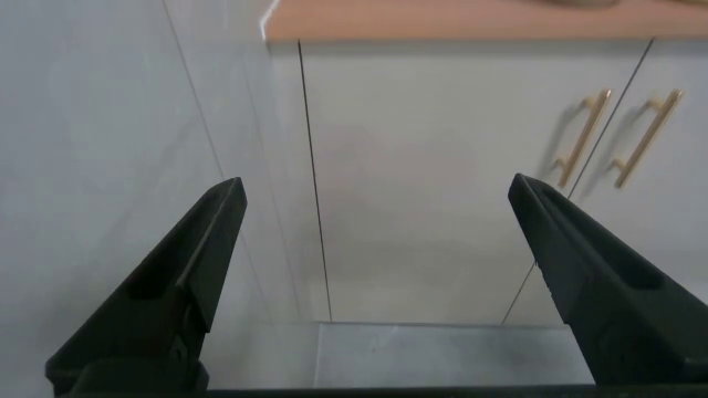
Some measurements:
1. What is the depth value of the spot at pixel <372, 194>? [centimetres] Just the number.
53.5
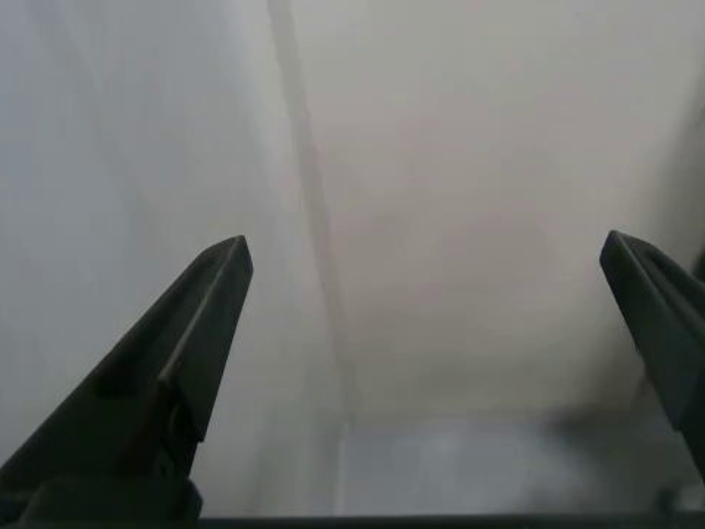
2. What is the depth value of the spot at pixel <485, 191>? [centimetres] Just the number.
42.7
